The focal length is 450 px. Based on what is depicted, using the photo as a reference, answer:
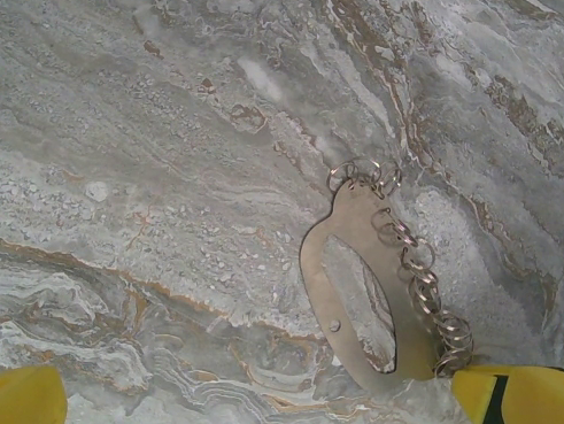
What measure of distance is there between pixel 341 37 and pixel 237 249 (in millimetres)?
155

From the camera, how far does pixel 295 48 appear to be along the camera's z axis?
0.926 feet

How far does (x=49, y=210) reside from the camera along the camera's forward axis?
219 millimetres

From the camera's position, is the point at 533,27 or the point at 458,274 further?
the point at 533,27

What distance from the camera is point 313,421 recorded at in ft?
0.901

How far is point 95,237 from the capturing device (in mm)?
228

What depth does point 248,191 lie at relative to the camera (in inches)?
10.41

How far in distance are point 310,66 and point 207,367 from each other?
7.55 inches

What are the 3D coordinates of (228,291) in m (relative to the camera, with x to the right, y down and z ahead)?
(-0.031, 0.045, 0.256)

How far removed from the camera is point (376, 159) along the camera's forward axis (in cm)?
30.4

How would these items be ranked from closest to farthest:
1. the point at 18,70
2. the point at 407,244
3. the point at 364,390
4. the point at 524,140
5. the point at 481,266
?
the point at 18,70, the point at 364,390, the point at 407,244, the point at 481,266, the point at 524,140

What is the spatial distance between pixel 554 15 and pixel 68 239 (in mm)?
423

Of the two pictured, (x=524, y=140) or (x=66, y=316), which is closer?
(x=66, y=316)

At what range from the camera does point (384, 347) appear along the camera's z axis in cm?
29.9

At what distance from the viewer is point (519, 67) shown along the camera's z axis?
370 millimetres

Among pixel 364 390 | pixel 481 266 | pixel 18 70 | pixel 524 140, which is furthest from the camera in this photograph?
pixel 524 140

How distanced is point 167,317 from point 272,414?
88mm

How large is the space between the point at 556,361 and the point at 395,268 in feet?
0.610

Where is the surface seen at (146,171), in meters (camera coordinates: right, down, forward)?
(-0.072, -0.021, 0.240)

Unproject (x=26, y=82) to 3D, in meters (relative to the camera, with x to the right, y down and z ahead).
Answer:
(-0.124, -0.063, 0.218)

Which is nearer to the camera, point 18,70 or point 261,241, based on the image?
point 18,70

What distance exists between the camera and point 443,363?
32.0 cm

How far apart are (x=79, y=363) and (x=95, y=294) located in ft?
0.114
